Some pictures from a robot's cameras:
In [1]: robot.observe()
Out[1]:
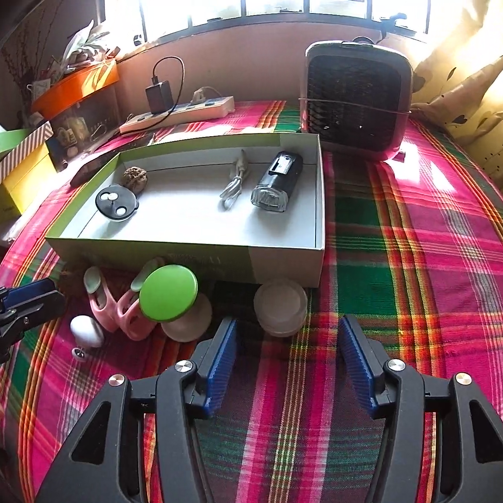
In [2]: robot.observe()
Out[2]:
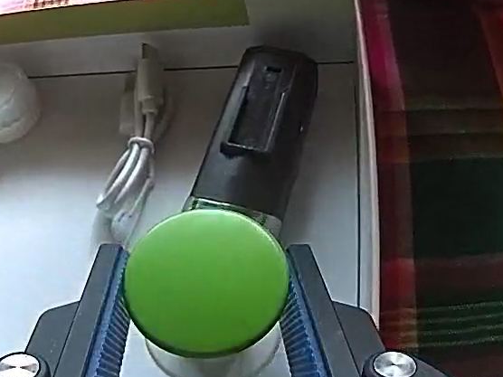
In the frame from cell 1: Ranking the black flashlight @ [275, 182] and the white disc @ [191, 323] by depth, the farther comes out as the black flashlight.
